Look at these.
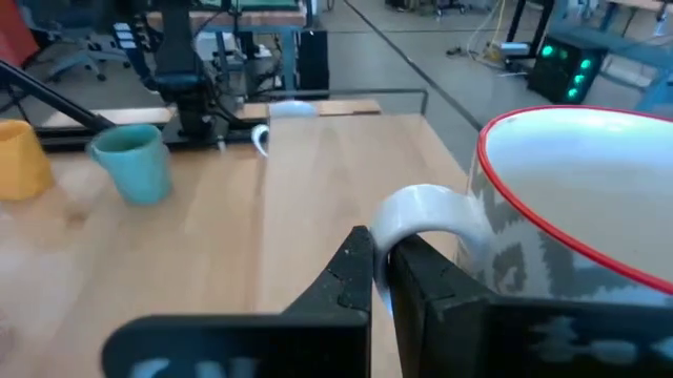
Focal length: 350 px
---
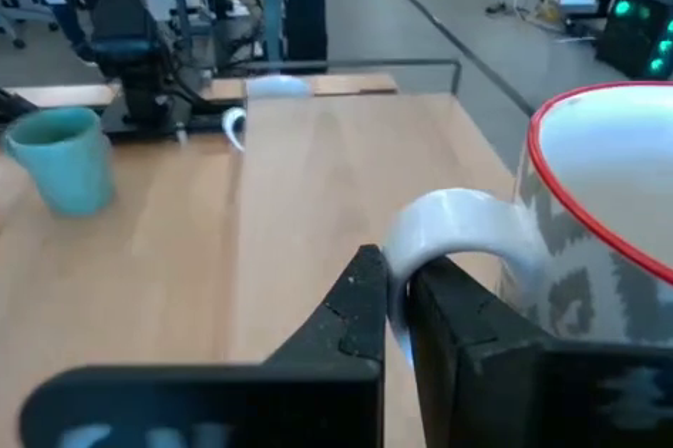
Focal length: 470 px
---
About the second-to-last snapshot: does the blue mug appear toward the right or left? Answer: left
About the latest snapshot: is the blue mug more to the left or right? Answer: left
